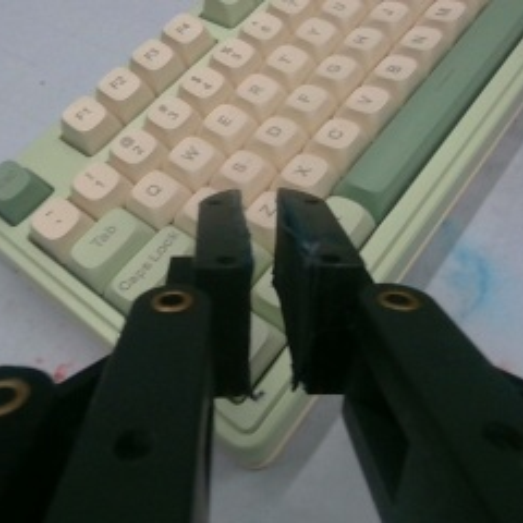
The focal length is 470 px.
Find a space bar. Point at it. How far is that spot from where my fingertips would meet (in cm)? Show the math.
Where the fingertips would meet: pixel (254, 241), depth: about 10.8 cm
Space bar: pixel (375, 181), depth: about 14.8 cm
Forward = object depth - fingertip depth = 14.8 - 10.8 = 4.0 cm
Right of the fingertips: about 4.0 cm
Down from the fingertips: about -2.0 cm
Distance = sqrt(forward^2 + right^2 + down^2) = sqrt(4.0^2 + 4.0^2 + (-2.0)^2) = 6.0 cm
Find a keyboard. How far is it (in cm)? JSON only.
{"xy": [347, 101], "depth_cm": 16.8}
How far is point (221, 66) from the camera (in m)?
0.18
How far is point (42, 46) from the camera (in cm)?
28.1
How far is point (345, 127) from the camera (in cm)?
16.0
